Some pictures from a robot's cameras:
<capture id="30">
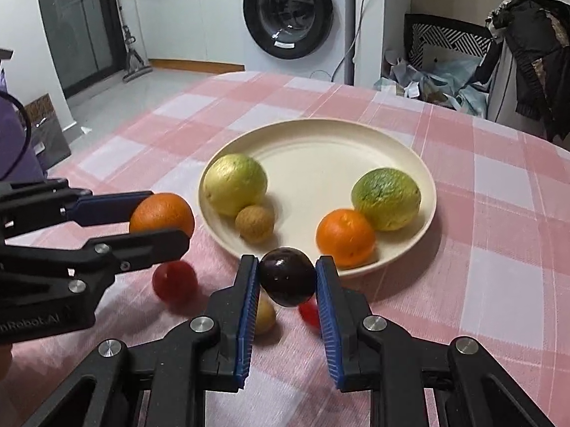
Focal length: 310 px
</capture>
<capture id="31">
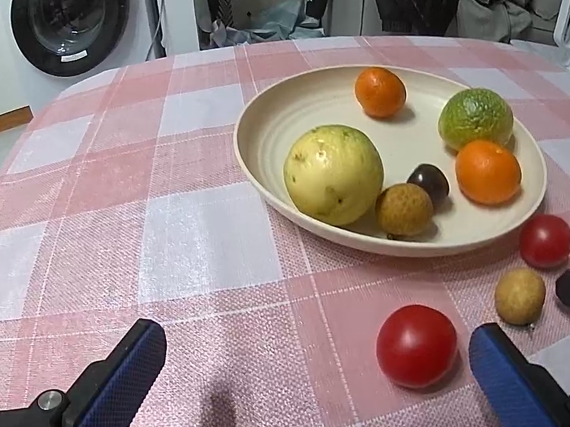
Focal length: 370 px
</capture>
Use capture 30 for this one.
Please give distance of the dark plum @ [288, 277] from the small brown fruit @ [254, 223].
approx. 11.1 cm
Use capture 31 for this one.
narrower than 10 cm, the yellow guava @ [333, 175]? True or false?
true
